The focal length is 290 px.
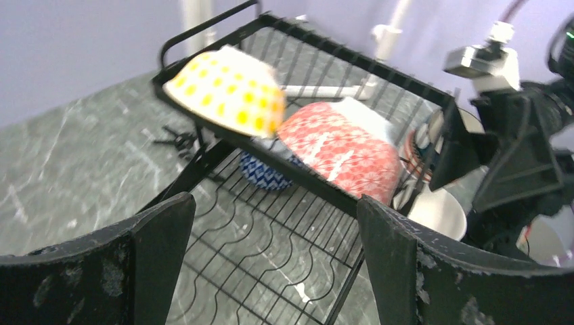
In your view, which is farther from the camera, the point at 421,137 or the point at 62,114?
the point at 62,114

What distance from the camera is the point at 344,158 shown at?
8.15 inches

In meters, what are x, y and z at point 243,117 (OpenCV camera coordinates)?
(-0.035, -0.038, 0.237)

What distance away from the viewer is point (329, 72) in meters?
0.762

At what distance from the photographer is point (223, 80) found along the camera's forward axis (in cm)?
23.4

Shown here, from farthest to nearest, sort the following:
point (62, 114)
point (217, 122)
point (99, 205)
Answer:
point (62, 114) > point (99, 205) > point (217, 122)

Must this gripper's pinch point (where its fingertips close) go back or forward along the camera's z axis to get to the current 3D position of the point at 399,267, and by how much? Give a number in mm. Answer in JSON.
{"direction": "back", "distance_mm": 56}

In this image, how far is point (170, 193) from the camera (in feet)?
1.359

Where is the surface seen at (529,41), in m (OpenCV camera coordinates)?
(0.510, -0.257, 0.605)

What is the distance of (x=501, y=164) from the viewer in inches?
11.62

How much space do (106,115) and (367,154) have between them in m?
0.568

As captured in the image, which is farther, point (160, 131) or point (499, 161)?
point (160, 131)

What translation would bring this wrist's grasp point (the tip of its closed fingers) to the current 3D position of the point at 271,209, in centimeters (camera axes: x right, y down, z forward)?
(-1.9, 5.9, 34.5)

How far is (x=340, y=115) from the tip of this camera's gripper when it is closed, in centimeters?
10.2

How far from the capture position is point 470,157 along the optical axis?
0.387 metres

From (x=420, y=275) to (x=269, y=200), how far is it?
0.431 metres

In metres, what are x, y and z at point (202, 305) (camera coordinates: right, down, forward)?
(-0.113, 0.191, 0.392)

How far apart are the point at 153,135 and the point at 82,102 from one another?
0.591ft

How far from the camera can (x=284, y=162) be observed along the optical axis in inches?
9.48

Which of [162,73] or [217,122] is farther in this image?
[162,73]

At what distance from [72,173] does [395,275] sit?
56.2cm

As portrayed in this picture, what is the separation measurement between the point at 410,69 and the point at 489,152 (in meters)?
0.521

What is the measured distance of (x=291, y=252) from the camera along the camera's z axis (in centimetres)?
44.9

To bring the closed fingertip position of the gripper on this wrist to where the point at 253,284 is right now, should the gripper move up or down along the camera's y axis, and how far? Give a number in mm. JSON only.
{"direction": "down", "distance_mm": 154}

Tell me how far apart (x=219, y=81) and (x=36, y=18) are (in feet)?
1.571

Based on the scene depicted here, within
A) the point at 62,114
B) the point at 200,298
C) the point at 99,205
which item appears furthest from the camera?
the point at 62,114

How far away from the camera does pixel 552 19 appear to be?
22.36 inches
